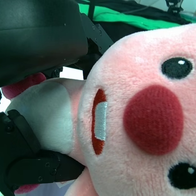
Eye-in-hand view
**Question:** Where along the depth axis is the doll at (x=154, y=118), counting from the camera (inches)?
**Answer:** 2.2 in

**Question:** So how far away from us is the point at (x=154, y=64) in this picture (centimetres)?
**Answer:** 6.4 cm

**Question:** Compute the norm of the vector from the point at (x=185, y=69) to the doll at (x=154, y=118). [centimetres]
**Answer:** 2.2 cm

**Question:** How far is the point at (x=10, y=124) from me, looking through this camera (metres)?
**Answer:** 0.074 m

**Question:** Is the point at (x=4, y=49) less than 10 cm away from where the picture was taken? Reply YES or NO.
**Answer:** YES

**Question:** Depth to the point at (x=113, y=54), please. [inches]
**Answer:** 2.9 in

